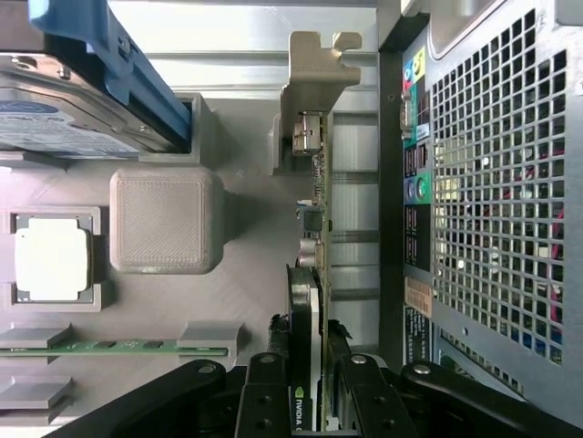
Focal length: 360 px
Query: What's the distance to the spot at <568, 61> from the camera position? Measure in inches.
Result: 3.9 in.
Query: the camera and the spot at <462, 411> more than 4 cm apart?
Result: Yes.
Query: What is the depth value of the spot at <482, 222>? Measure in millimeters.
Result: 144 mm.
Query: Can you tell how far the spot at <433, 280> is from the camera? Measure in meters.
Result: 0.188 m.
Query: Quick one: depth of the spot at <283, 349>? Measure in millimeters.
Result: 124 mm.
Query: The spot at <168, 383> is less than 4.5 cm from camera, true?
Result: No.
